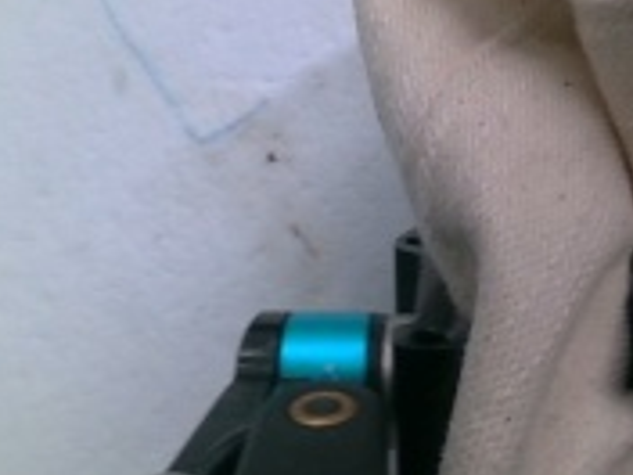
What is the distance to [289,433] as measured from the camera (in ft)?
0.225

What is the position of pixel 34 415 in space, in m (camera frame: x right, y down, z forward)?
(-0.043, 0.028, 0.130)

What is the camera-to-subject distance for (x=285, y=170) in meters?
0.132

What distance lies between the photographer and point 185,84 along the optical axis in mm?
142

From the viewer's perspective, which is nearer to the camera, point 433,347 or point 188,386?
point 433,347

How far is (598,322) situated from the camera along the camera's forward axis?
0.269 ft

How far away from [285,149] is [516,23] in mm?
52

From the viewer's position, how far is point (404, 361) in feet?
0.259

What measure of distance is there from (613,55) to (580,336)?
0.032 m

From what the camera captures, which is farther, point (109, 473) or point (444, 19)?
point (109, 473)

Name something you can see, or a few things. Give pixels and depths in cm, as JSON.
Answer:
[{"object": "bunched fabric", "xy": [537, 412], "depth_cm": 7.6}]

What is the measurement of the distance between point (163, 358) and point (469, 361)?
6.4 centimetres

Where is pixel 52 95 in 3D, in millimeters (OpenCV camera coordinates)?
(-45, -25, 148)

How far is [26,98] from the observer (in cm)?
14.9

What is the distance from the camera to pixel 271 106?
0.447 ft

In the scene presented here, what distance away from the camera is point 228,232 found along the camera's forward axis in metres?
0.131

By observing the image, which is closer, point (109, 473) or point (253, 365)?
point (253, 365)
